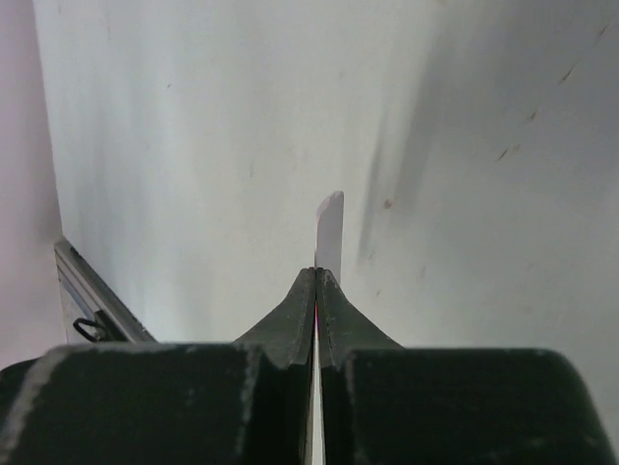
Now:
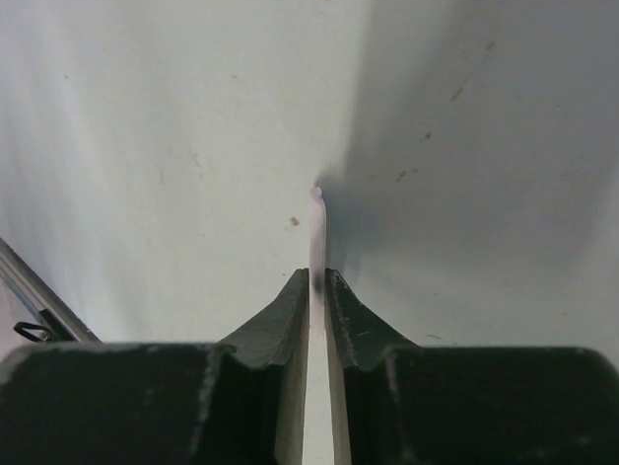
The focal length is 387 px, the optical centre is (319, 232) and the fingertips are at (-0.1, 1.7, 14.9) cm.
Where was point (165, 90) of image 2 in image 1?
[271, 90]
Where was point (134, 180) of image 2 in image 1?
[222, 175]
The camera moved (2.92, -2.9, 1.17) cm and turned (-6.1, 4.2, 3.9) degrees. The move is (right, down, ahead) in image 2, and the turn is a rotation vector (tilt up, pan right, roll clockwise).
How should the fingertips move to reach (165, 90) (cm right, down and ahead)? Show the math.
Same point in image 1: (271, 90)
Lens distortion: small
Without the rotation = (271, 90) rotated by (6.1, -4.2, -3.9) degrees = (227, 44)
Shift in x = 227 - 165 = 62 px
Pixels from centre = 227 - 319 = -92 px
Depth = (focal length * move right - pixels from centre * move ahead) / shift = (387 * 2.92 - (-92) * 1.17) / 62 = (1130.04 - (-107.64)) / 62 = 1237.68 / 62 = 20.0 cm
Right of the camera: about -8.1 cm
Down from the camera: about -7.4 cm
Offset = (right, down, depth) - fingertips = (-8.1, -7.4, 20.0) - (-0.1, 1.7, 14.9) = (-8.0, -9.1, 5.1) cm
Between the fingers? no
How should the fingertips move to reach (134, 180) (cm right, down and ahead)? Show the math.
Same point in image 1: (222, 175)
Lens distortion: small
Without the rotation = (222, 175) rotated by (6.1, -4.2, -3.9) degrees = (184, 138)
Shift in x = 184 - 134 = 50 px
Pixels from centre = 184 - 319 = -135 px
Depth = (focal length * move right - pixels from centre * move ahead) / shift = (387 * 2.92 - (-135) * 1.17) / 50 = (1130.04 - (-157.95)) / 50 = 1287.99 / 50 = 25.8 cm
Right of the camera: about -12.5 cm
Down from the camera: about -3.5 cm
Offset = (right, down, depth) - fingertips = (-12.5, -3.5, 25.8) - (-0.1, 1.7, 14.9) = (-12.4, -5.2, 10.9) cm
Between the fingers? no
